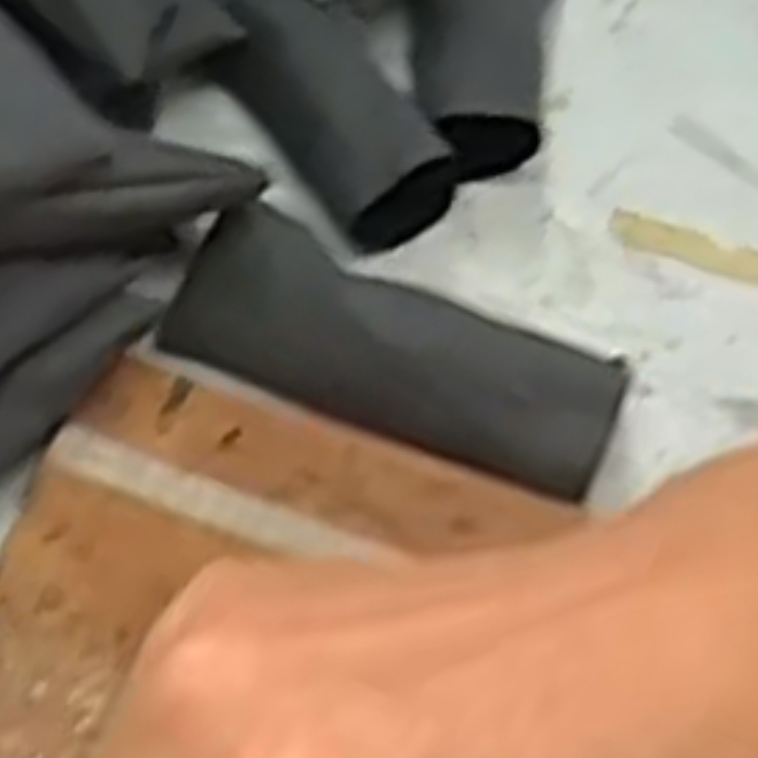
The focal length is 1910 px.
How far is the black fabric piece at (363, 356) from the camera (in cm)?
43.3
